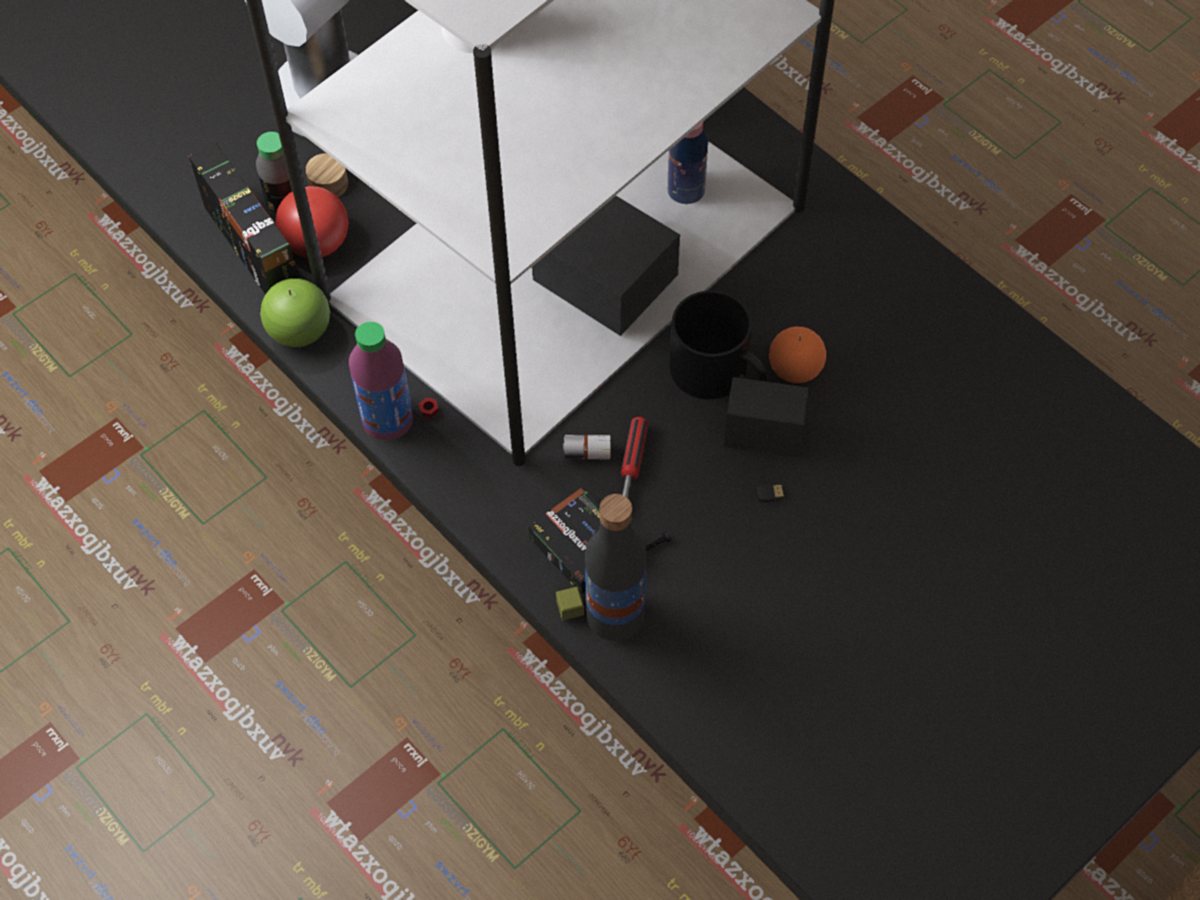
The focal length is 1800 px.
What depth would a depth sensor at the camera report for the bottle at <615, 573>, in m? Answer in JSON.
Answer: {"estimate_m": 1.74}
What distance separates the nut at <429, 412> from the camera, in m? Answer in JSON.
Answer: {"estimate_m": 2.00}
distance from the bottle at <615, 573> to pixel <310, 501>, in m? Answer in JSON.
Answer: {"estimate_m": 1.11}
